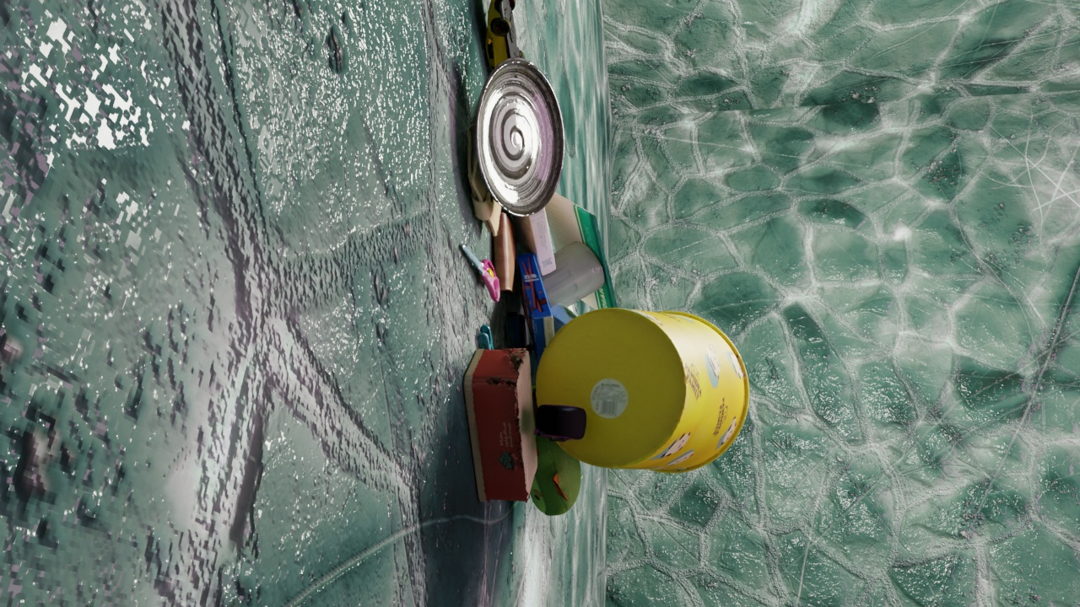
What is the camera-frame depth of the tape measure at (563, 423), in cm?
85.8
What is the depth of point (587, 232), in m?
1.214
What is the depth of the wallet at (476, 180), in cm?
90.4
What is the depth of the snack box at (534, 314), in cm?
105.1
